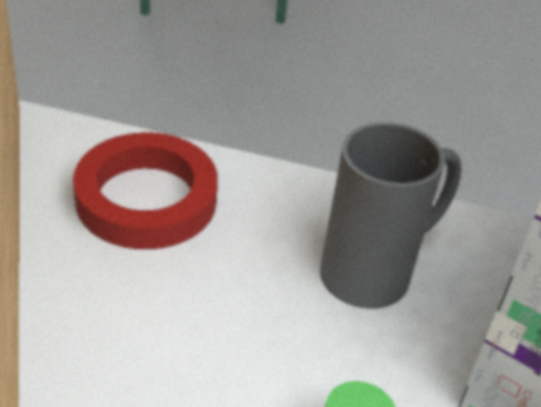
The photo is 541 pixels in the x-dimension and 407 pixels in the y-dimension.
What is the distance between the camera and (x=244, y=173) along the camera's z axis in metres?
0.757

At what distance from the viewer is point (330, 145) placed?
221.4 cm

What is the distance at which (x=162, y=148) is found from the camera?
0.735 m

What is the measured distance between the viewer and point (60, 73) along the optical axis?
7.718ft

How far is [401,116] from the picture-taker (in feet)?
7.620

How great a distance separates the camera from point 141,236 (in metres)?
0.672

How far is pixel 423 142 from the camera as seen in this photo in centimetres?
62.5
